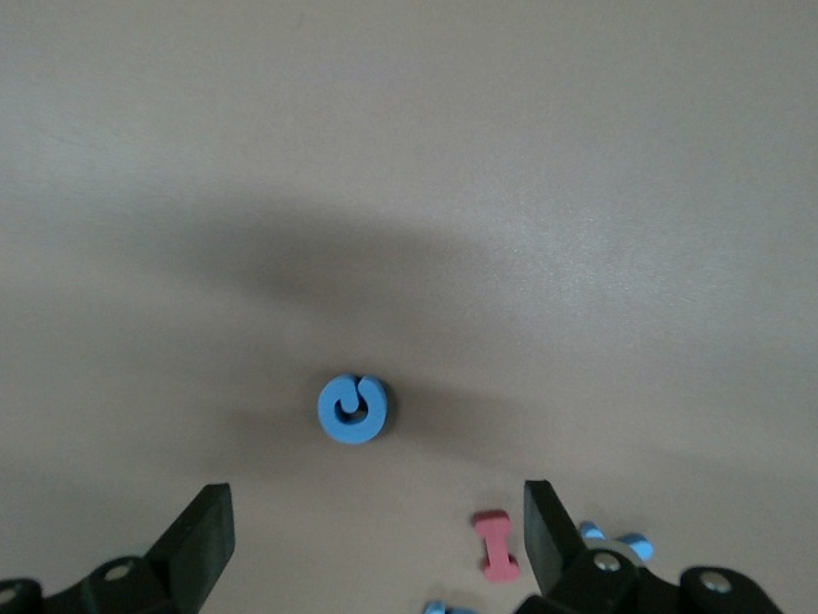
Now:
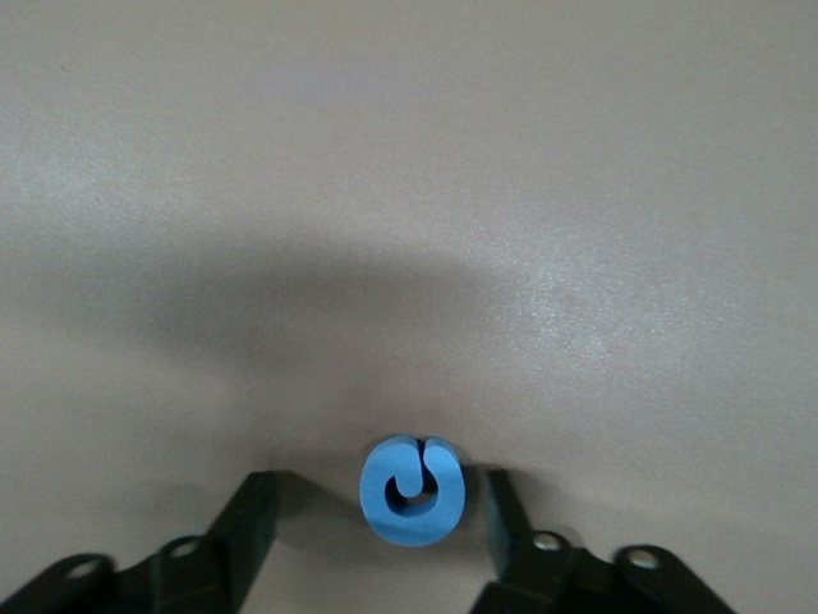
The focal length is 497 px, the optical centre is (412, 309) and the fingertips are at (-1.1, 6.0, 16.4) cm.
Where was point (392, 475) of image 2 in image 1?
[338, 399]
